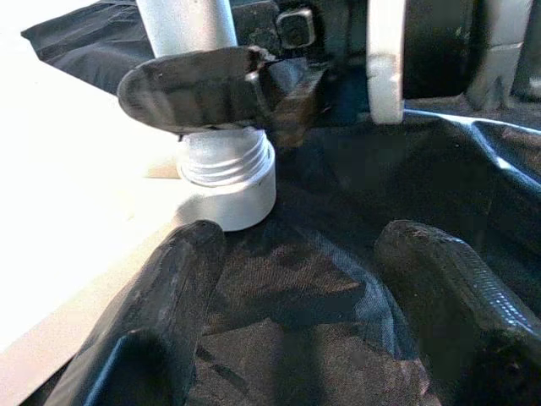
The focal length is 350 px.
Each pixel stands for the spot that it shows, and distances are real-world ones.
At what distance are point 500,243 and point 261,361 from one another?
0.12 metres

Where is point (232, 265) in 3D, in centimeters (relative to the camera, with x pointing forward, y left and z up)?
(17.6, 2.0, -3.2)

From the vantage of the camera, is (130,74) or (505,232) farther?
(505,232)

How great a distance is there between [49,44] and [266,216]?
40.9 centimetres

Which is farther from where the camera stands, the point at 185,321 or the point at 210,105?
the point at 210,105

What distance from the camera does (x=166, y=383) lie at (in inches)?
2.39

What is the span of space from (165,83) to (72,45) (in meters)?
0.40

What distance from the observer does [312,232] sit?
7.24 inches

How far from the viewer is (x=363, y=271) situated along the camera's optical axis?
164mm

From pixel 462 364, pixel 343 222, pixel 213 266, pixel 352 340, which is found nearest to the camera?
pixel 462 364

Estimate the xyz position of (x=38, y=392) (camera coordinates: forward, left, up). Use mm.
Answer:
(134, 91, -74)

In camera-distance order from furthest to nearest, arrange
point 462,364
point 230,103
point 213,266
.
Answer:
point 230,103, point 213,266, point 462,364

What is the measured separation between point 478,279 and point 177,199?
0.447ft

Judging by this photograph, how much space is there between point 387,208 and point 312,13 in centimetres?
11.1

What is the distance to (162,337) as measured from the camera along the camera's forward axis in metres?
0.06

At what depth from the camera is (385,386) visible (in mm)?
129

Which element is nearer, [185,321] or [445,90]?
[185,321]

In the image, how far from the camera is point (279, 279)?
167 millimetres

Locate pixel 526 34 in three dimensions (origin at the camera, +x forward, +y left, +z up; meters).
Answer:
(0.093, -0.068, 0.045)

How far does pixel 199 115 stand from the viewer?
0.12 meters

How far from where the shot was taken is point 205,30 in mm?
127

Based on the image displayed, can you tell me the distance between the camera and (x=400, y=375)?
13.1cm

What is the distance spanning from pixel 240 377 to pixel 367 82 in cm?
12.2
